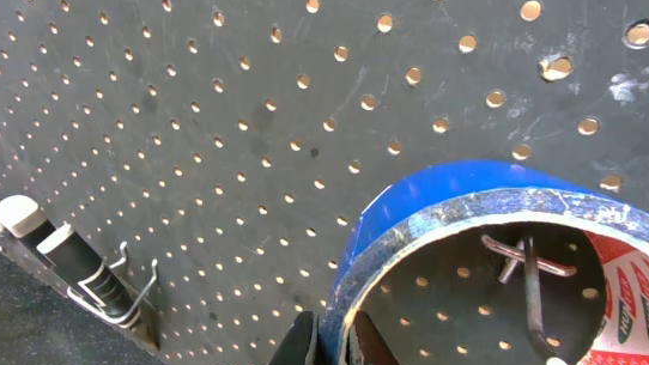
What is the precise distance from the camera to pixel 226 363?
26.2 cm

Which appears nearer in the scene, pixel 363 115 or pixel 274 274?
pixel 363 115

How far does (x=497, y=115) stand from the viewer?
0.412 feet

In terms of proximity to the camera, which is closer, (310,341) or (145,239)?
(310,341)

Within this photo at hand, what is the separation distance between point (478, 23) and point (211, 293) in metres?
0.200

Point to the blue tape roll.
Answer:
(431,237)

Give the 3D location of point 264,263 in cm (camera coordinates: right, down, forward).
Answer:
(-3.1, 4.2, 20.3)

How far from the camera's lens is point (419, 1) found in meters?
0.125

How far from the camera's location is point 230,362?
25.8cm

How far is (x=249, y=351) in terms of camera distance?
0.240 metres

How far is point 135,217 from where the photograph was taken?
24.2cm

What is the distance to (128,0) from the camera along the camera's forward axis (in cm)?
17.9

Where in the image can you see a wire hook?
(531, 266)

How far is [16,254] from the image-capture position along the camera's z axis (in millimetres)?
372

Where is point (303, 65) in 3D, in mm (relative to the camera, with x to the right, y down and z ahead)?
(-8, -44, 149)

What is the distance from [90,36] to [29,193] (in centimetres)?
16.6

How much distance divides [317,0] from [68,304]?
0.367 m

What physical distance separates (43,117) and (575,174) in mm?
290

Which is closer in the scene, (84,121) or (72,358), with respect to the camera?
(84,121)
